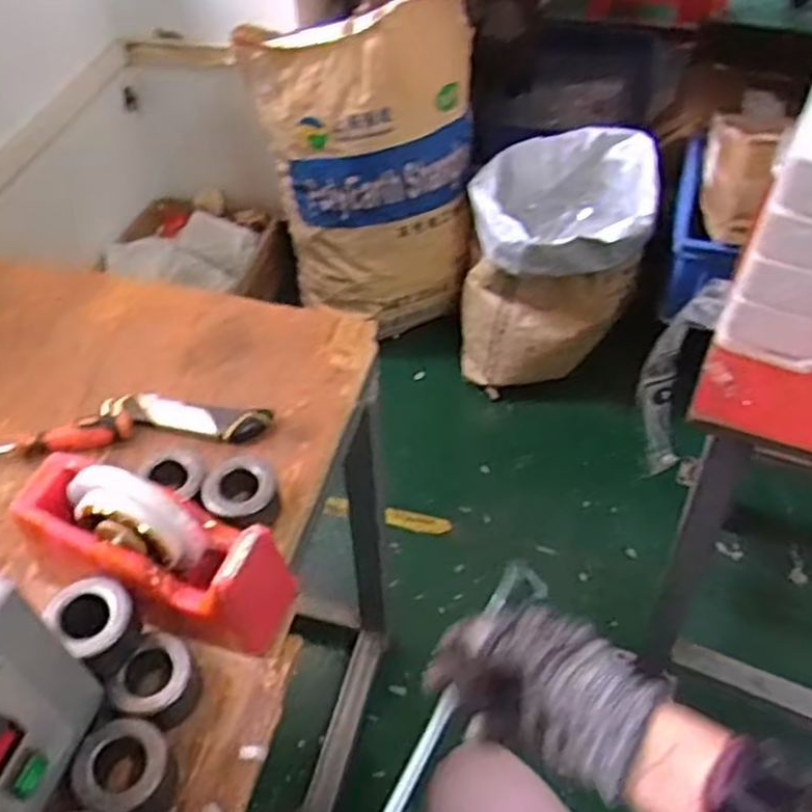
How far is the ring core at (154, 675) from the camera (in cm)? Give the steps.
Endpoints: (179, 637), (122, 715)
Physical span ≈ 6.9 cm
Span in pixels = √((179 − 122)² + (715 − 637)²) = 97 px
Focal length ≈ 810 px
Depth = focal length × physical span ÷ span in pixels = 810 × 6.9 ÷ 97 = 57.6 cm
